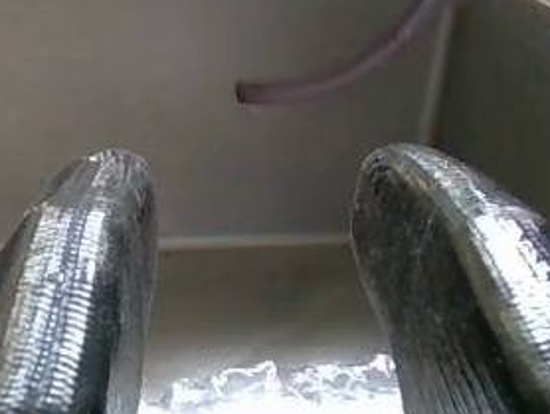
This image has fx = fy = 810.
Prompt: In this picture, how far from the camera is point (x=206, y=40)?
Response: Maybe 514 millimetres.

Prompt: Along the viewing direction, how far away is point (x=56, y=205)?
Response: It's roughly 76 millimetres from the lens.

Prompt: How far is point (x=547, y=121) from where the picture was taken?
Response: I'd estimate 433 millimetres.

Prompt: What is the direct line distance between point (x=353, y=103) and point (x=418, y=242)?
Response: roughly 483 millimetres

Prompt: Which is nearer to us in this shot, point (x=353, y=103) or point (x=418, y=242)?
Response: Point (x=418, y=242) is closer to the camera.

